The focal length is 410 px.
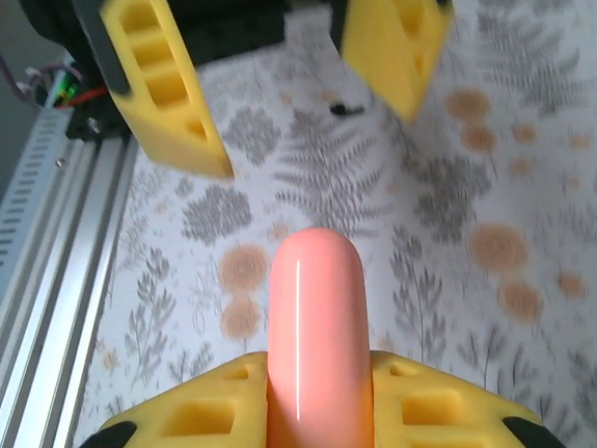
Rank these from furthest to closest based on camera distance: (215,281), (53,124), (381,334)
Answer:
(53,124) > (215,281) > (381,334)

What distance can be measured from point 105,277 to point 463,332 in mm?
284

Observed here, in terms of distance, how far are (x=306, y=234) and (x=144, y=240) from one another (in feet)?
0.966

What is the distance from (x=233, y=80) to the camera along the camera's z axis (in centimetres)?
43.7

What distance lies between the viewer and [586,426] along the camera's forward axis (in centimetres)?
23.5

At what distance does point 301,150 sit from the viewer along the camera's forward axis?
374 millimetres

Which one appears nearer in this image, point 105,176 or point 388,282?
point 388,282

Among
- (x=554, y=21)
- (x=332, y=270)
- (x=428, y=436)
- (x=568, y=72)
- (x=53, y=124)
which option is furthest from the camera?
(x=53, y=124)

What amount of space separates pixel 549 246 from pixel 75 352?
1.198 feet

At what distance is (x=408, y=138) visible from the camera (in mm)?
361

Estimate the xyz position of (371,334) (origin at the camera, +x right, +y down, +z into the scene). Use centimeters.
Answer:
(5.1, 7.7, 28.3)

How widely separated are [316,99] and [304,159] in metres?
0.076

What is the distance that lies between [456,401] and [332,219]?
265mm

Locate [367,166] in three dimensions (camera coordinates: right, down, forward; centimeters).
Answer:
(6.0, -5.0, 35.3)

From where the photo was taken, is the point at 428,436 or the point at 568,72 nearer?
the point at 428,436

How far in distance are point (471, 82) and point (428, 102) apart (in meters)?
0.049

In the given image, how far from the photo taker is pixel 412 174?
0.342 meters

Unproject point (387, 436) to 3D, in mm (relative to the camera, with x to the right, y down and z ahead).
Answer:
(14, 32, 61)

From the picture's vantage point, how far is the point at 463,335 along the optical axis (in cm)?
27.2

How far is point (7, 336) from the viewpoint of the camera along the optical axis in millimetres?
328

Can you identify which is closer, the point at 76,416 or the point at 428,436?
the point at 428,436

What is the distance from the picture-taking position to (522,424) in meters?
0.060

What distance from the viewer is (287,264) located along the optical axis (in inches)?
3.43
